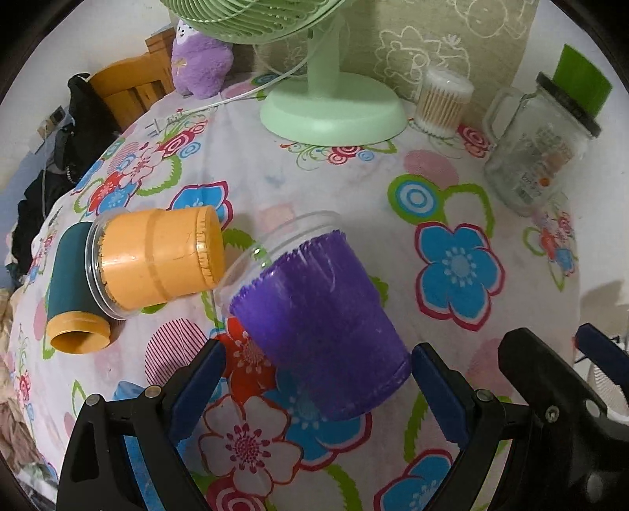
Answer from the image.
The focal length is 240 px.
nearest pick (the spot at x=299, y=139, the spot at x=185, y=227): the spot at x=185, y=227
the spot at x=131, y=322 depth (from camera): 0.151 metres
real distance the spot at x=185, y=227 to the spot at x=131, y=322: 0.107 metres
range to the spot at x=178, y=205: 0.192 metres
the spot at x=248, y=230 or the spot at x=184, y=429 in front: the spot at x=184, y=429
